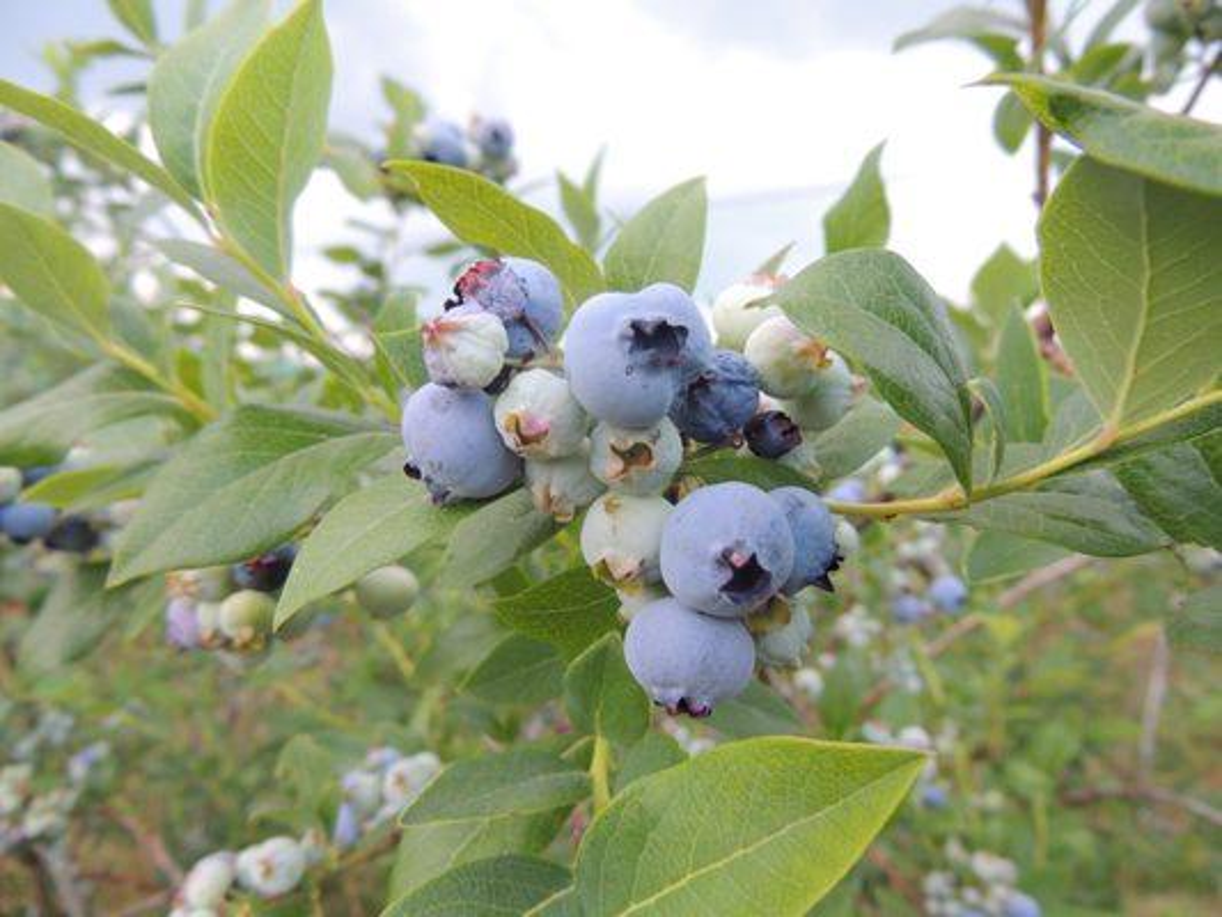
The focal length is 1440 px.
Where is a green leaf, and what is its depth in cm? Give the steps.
Pixel: (244, 489)
Edge pixels: (115, 558), (390, 434)
Apparent size = √((390 - 115)² + (558 - 434)²) = 302 px
Physical size ≈ 4.0 cm
Depth = focal length × physical size / apparent size = 1440 × 4.0 / 302 = 19.1 cm
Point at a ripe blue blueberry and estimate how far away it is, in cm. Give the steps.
Pixel: (636, 354)
Edge pixels: (578, 400), (695, 306)
Apparent size = √((695 - 578)² + (400 - 306)²) = 150 px
Physical size ≈ 1.6 cm
Depth = focal length × physical size / apparent size = 1440 × 1.6 / 150 = 15.4 cm
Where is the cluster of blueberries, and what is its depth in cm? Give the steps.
Pixel: (640, 455)
Edge pixels: (457, 285), (805, 615)
Apparent size = √((805 - 457)² + (615 - 285)²) = 480 px
Physical size ≈ 5.2 cm
Depth = focal length × physical size / apparent size = 1440 × 5.2 / 480 = 15.6 cm
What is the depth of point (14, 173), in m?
0.235
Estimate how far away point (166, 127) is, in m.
0.204
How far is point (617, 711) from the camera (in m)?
0.183
